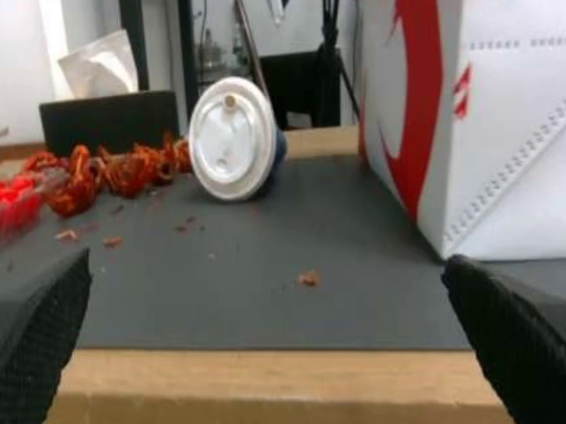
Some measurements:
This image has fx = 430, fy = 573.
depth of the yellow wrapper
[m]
There isn't a yellow wrapper in this view.
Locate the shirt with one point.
I don't see any shirt in this image.
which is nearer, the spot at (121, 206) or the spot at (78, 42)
The spot at (121, 206).
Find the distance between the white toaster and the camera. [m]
The camera can't see the white toaster from here.
